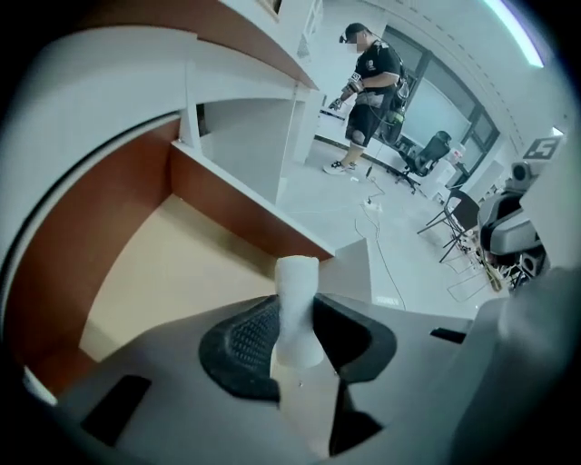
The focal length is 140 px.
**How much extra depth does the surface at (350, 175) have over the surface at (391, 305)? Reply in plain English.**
The offset in depth of the surface at (350, 175) relative to the surface at (391, 305) is 890 mm.

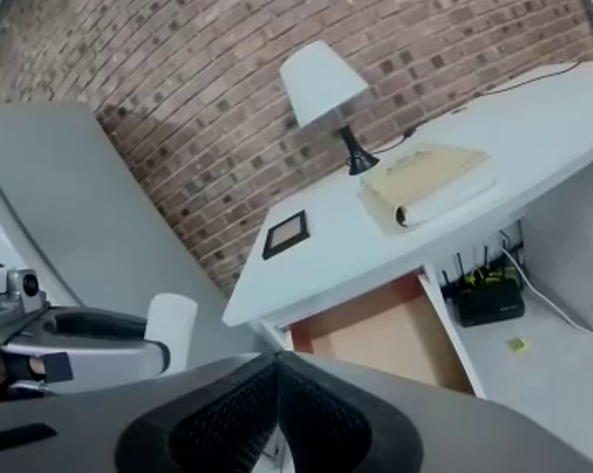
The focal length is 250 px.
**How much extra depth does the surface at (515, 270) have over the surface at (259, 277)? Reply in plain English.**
The offset in depth of the surface at (515, 270) relative to the surface at (259, 277) is 374 mm.

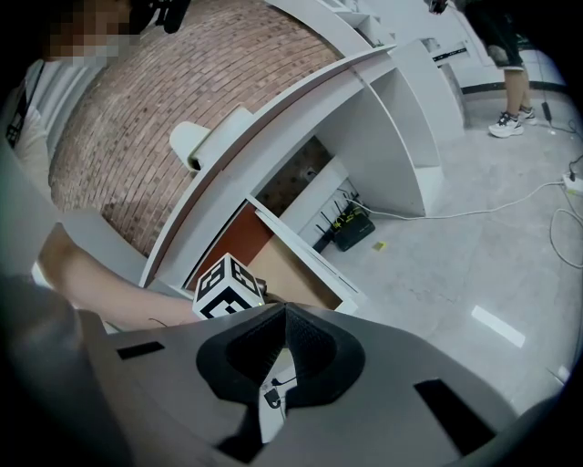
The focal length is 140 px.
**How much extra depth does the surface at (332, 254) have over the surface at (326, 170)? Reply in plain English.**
The offset in depth of the surface at (332, 254) relative to the surface at (326, 170) is 144 mm.

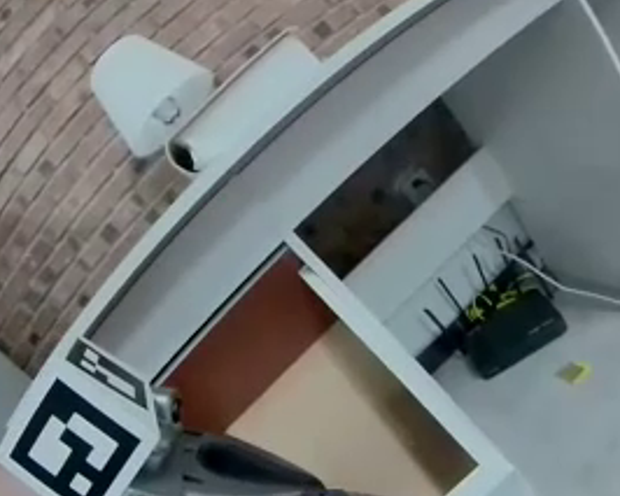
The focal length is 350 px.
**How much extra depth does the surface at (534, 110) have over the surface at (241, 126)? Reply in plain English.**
The offset in depth of the surface at (534, 110) relative to the surface at (241, 126) is 295 mm.

